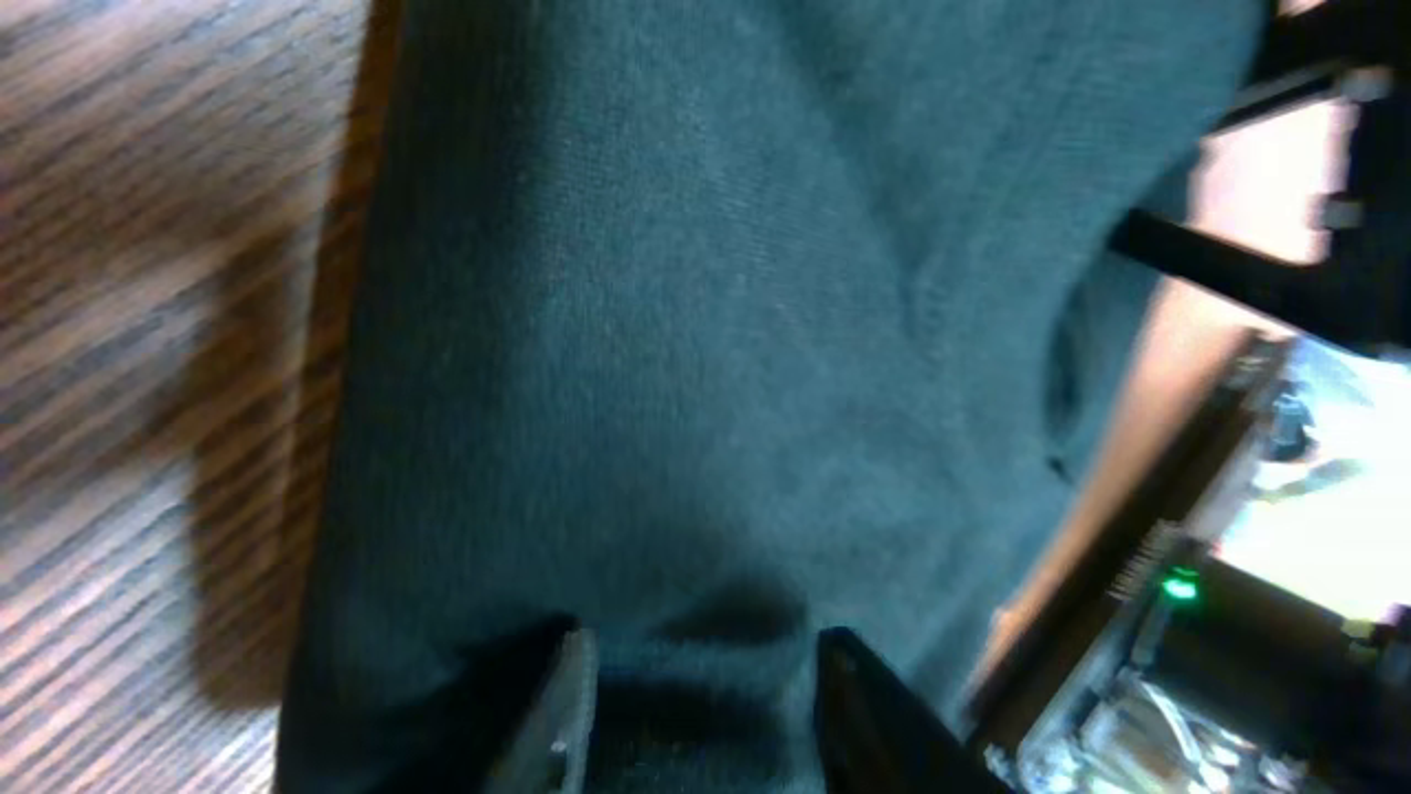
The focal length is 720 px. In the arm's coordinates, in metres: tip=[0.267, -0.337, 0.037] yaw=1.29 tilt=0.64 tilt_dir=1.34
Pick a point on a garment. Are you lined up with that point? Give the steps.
Garment: at (746, 323)
Spot straight below the gripper: (583, 532)
Offset right in the image ≈ 0.038 m
Offset up in the image ≈ 0.029 m
Image right, in the arm's axes = (cos(yaw), sin(yaw)) = (cos(1.29), sin(1.29)) = (0.277, 0.961)
Image up, in the arm's axes = (-sin(yaw), cos(yaw)) = (-0.961, 0.277)
Move = offset right * image right + offset up * image up = 0.038 * (0.277, 0.961) + 0.029 * (-0.961, 0.277) = (-0.017, 0.045) m
Goal = tip + move = (0.267, -0.337) + (-0.017, 0.045) = (0.250, -0.292) m
Distance to move = sqrt((-0.017)^2 + 0.045^2) = 0.048 m
Lined up (within 0.02 m)? 0.048 >= 0.02, so no
